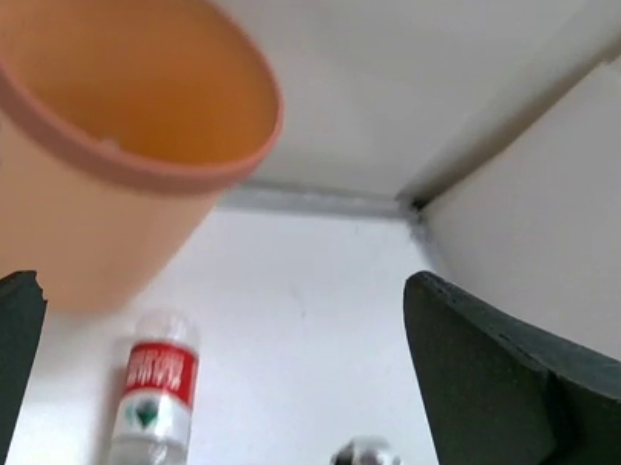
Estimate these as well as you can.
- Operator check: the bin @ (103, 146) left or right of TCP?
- Left.
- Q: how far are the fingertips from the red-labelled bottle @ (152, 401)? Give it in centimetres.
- 38.1 cm.
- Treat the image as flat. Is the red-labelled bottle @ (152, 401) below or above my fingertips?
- Below.
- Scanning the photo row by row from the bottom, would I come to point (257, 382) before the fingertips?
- Yes.
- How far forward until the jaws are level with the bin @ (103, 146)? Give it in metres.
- 0.191 m.
